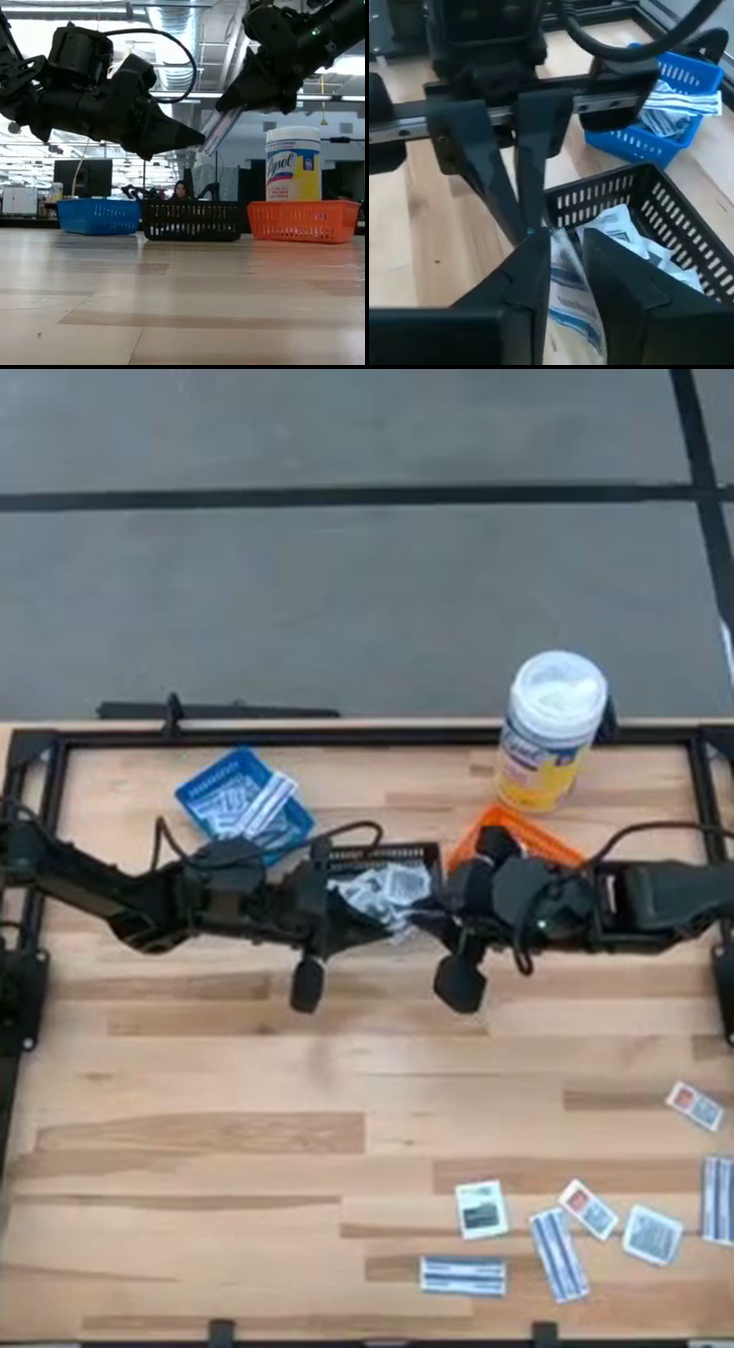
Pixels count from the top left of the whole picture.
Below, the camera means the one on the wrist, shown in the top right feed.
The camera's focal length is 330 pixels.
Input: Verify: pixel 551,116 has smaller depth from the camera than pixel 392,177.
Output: Yes
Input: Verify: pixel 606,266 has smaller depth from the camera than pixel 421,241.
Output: Yes
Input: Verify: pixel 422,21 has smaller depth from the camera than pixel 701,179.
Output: No
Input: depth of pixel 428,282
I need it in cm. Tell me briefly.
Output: 26.5 cm or so.
